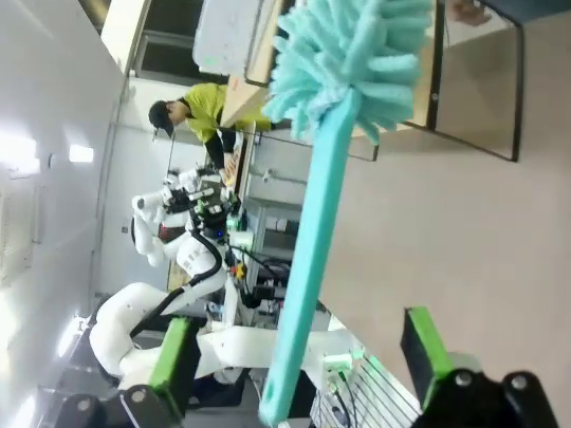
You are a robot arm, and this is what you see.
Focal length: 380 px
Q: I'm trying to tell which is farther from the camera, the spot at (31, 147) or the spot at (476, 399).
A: spot at (31, 147)
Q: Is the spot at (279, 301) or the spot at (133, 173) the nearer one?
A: spot at (279, 301)
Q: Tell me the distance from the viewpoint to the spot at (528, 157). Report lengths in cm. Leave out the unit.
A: 41.5
